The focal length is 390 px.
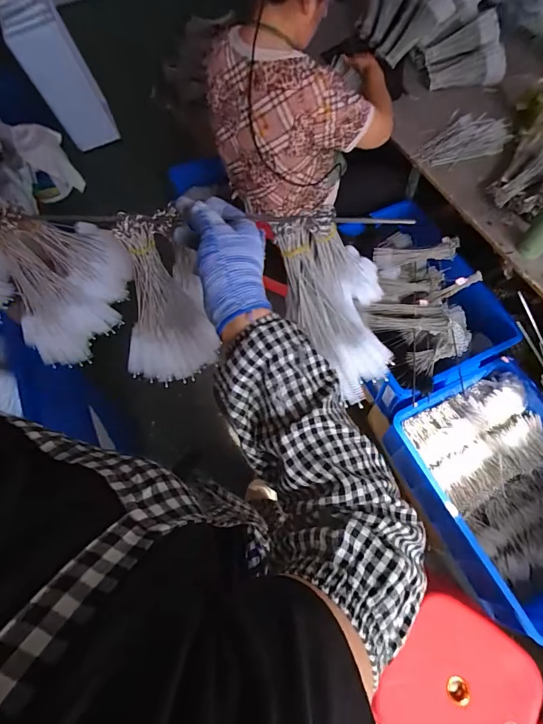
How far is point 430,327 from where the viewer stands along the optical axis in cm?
101.6

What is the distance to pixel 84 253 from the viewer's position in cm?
54.1

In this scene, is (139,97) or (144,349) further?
(139,97)

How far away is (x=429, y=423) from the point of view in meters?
1.039

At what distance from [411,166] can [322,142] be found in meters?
0.297

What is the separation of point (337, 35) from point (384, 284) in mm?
870

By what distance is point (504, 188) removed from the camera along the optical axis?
37.95 inches

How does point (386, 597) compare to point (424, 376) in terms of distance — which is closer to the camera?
point (386, 597)

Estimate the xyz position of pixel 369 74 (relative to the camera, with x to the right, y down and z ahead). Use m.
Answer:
(0.275, -0.799, 1.066)

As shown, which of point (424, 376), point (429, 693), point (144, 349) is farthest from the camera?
point (424, 376)

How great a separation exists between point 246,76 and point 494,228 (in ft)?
2.365

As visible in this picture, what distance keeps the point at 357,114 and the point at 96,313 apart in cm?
80.8

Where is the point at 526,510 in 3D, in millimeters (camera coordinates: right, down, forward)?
(708, 413, 1033)

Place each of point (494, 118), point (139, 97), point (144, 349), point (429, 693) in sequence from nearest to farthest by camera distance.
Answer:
point (144, 349)
point (429, 693)
point (494, 118)
point (139, 97)

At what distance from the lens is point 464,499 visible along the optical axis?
39.01 inches

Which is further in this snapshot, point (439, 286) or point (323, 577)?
point (439, 286)

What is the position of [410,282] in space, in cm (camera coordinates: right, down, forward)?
(40.5, -22.9, 110.2)

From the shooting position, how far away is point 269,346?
318mm

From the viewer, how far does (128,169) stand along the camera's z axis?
196.8cm

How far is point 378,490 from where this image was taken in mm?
296

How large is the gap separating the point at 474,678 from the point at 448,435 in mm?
518

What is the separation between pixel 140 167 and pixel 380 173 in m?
1.314

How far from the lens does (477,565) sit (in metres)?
0.937
